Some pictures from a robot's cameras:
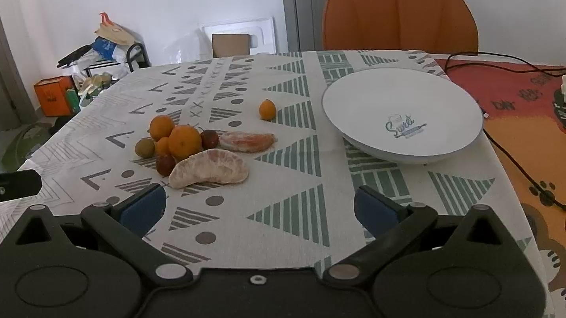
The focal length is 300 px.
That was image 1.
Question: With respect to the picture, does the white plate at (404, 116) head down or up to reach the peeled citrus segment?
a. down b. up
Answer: a

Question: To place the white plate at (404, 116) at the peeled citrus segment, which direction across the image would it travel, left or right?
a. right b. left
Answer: b

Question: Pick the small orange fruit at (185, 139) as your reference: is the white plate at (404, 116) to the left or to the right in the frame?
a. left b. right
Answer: b

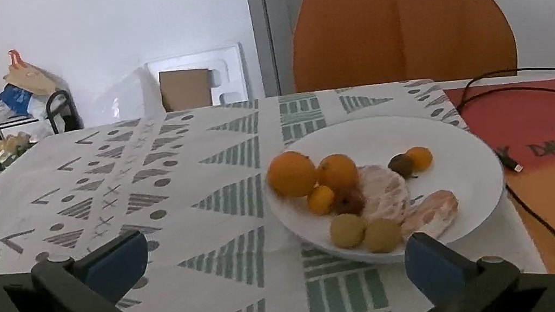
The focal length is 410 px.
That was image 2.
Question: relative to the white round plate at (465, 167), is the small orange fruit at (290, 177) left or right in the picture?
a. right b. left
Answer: b

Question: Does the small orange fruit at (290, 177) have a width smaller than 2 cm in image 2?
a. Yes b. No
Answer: b

